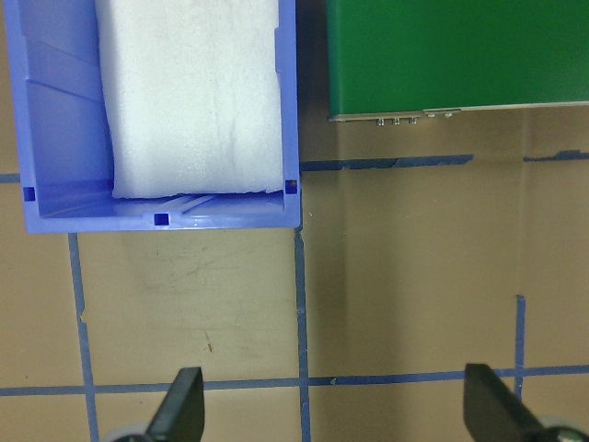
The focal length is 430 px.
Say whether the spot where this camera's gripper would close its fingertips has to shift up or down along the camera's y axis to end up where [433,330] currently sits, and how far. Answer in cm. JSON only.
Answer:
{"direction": "down", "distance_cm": 6.1}

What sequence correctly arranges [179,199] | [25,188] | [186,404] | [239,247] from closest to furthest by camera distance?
[186,404]
[25,188]
[179,199]
[239,247]

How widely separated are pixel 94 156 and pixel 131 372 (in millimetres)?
244

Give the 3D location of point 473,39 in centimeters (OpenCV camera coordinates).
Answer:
(14.9, -15.5, 35.9)

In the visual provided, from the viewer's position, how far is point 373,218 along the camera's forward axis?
0.453 meters

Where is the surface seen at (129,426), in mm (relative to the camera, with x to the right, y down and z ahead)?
(-191, 233, 486)

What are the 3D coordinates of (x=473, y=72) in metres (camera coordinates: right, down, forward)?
(0.150, -0.128, 0.363)

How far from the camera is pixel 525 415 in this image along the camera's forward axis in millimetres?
111

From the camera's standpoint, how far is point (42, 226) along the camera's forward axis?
31.2 cm

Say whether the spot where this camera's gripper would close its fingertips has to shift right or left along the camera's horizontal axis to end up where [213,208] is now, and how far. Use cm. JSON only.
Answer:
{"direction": "left", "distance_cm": 8.1}

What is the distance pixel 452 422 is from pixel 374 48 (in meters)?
0.412

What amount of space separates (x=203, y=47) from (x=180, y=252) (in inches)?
8.18

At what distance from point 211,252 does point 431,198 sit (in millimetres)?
240

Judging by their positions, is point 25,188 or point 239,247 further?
point 239,247

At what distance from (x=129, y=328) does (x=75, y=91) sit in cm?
25.2

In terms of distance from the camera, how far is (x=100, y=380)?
0.478m

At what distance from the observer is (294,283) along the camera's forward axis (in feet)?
1.518

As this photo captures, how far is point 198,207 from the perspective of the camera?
354 millimetres

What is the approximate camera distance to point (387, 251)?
458mm

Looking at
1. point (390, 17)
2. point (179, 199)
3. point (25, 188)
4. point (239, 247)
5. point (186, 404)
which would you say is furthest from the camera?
point (239, 247)

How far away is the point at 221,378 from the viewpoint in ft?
1.570

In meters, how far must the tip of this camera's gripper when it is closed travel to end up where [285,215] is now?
0.166

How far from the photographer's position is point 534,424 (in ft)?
0.364

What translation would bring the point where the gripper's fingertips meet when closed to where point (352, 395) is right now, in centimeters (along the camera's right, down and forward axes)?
(5.1, 13.7, 32.1)

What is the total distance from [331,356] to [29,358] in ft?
1.104

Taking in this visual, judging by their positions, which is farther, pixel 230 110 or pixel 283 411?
pixel 283 411
